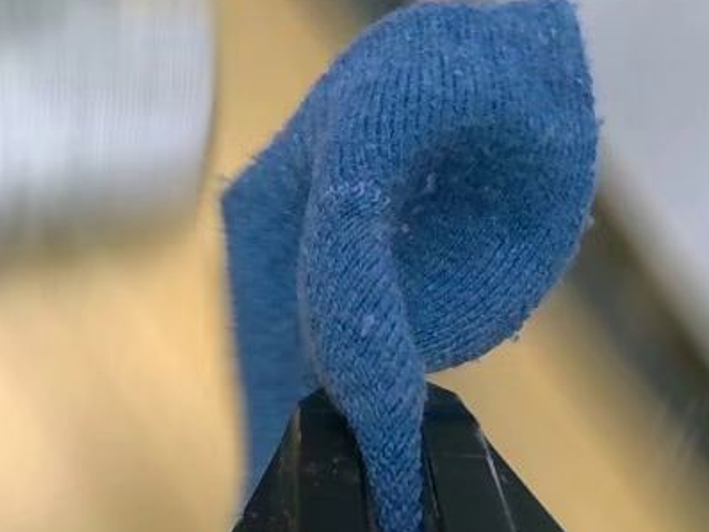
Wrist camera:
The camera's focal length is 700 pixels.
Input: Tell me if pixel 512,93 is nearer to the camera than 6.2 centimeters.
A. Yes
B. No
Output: B
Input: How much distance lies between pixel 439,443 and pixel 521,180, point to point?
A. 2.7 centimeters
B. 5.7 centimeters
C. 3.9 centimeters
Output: C
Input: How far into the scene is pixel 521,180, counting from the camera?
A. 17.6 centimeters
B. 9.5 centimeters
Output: B
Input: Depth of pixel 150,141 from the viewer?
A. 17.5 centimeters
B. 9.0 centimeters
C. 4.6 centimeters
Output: A
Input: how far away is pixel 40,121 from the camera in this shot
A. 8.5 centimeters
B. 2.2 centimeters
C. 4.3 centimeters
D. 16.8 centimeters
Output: D
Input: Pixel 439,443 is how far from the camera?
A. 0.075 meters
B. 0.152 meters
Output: A
